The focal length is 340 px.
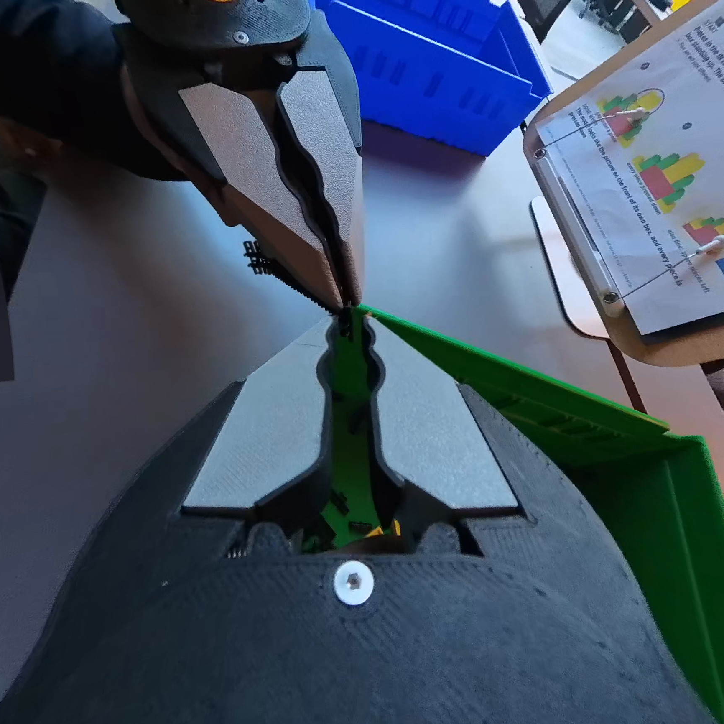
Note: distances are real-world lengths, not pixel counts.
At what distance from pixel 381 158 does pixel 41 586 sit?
475 mm

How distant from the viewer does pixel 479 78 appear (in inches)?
14.87

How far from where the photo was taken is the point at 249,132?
12.9 cm

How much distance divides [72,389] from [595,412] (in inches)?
13.76

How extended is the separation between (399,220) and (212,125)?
0.281 m

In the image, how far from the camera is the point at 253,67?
13.9 cm

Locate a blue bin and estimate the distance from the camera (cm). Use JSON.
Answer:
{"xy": [441, 76], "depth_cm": 37.2}

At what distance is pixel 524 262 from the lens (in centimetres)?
43.1

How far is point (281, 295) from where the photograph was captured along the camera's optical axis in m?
0.289

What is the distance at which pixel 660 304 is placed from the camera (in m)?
0.320

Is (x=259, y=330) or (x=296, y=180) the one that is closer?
(x=296, y=180)

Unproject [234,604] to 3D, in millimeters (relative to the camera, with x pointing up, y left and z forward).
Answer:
(-34, 18, 48)

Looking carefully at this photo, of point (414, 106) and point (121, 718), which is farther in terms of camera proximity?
point (414, 106)

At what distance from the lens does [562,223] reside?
0.382 meters

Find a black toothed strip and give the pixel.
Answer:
(272,271)

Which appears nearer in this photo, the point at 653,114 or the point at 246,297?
the point at 246,297

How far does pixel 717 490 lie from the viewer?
0.242 metres

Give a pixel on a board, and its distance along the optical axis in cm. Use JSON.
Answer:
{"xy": [645, 176], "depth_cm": 34.0}

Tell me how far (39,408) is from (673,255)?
1.696 ft

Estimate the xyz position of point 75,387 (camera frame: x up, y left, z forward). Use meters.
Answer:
(-0.015, 0.185, 0.211)
